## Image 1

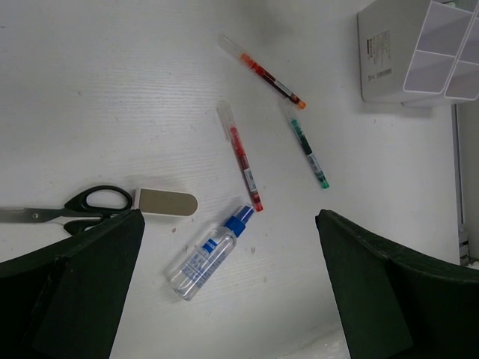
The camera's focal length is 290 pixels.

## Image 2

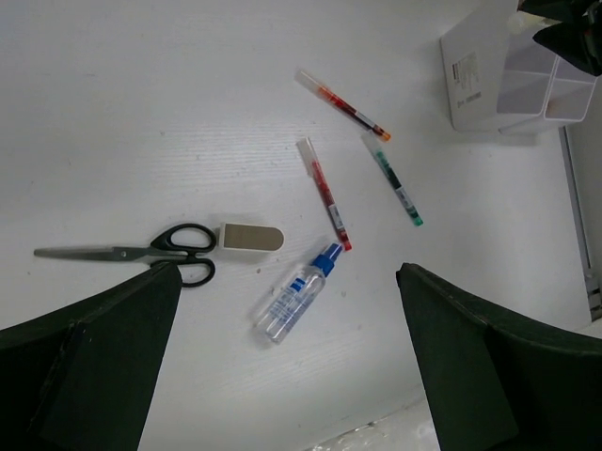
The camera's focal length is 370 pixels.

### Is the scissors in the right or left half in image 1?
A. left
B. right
A

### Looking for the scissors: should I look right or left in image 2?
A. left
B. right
A

